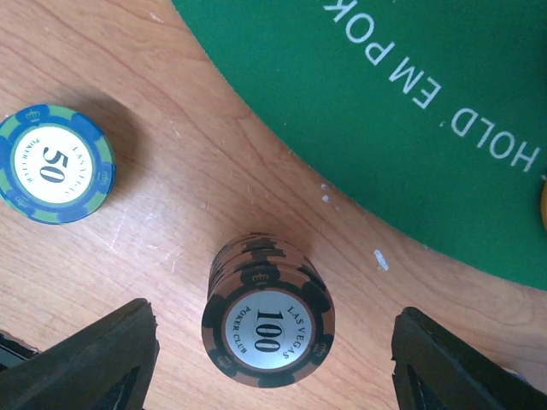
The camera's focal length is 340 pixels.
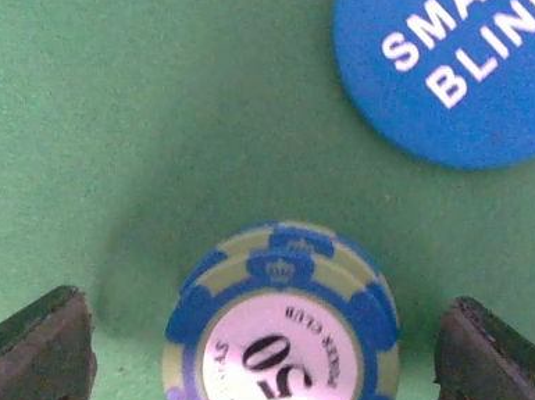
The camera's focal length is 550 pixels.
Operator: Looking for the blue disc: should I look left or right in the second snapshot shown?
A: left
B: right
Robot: B
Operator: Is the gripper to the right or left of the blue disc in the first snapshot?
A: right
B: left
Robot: A
